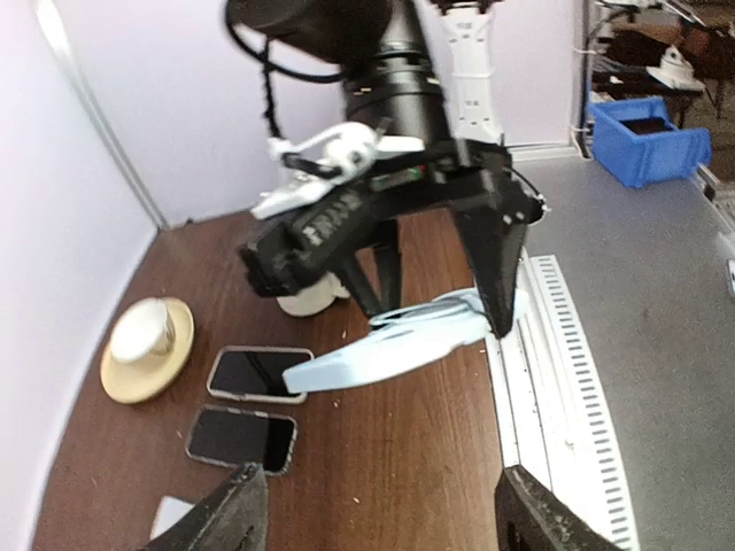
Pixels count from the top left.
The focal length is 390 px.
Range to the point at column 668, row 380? 0.362 meters.
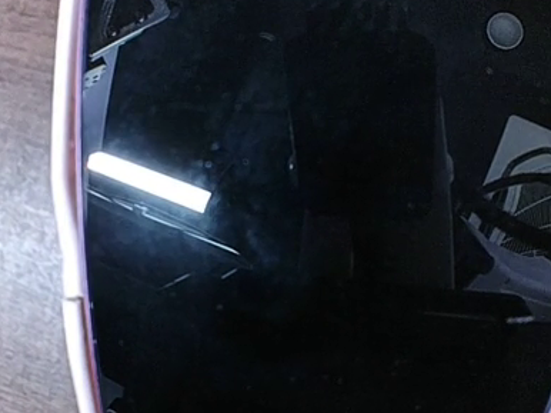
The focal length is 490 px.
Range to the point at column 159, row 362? 0.080 meters.
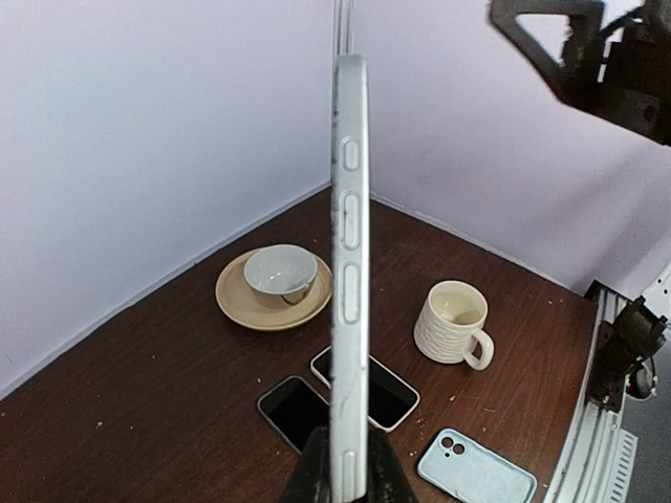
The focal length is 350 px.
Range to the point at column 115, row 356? 0.476 meters.
